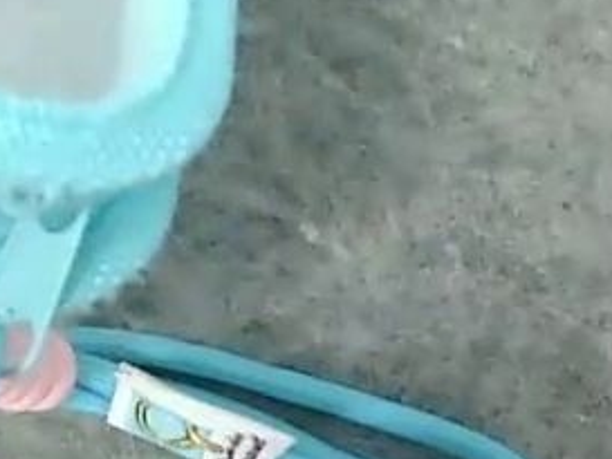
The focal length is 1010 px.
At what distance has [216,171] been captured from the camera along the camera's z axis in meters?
0.188

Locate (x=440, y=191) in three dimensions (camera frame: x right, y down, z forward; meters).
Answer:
(0.025, -0.007, 0.189)

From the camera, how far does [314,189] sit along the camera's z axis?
0.188m

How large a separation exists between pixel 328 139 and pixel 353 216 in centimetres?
1.5

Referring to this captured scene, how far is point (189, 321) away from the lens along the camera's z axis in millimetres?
183

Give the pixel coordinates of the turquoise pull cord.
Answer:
(357, 455)

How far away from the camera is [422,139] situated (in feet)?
0.626

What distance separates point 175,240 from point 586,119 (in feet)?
0.262

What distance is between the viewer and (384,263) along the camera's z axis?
186 mm

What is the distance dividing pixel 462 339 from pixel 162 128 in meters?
0.077

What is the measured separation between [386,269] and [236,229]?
0.094 ft

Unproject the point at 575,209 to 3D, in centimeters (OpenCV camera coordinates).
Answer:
(5.0, -0.4, 18.9)

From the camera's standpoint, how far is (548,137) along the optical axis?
0.629 ft

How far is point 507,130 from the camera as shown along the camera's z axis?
19.2cm

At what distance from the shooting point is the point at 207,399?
17.6 cm
